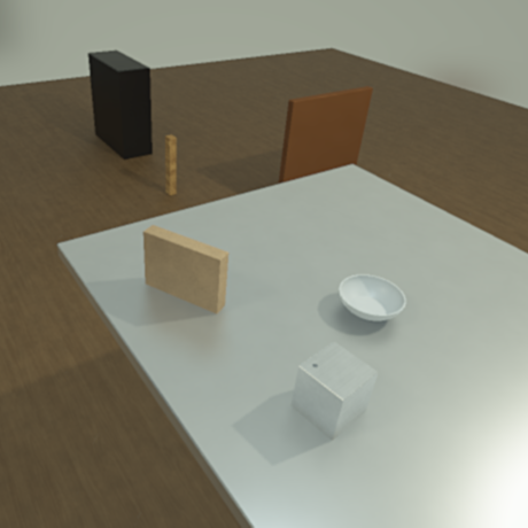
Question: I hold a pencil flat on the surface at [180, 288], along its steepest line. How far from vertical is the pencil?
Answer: Roughly 0°

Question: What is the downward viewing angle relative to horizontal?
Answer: Roughly 35°

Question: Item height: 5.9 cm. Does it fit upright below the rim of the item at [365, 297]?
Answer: Nope

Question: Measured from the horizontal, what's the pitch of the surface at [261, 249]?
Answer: Roughly 0°

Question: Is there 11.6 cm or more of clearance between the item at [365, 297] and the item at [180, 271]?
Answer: Yep

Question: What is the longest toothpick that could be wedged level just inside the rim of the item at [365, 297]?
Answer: Roughly 10.3 cm

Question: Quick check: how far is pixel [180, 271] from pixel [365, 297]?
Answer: Roughly 32.4 cm

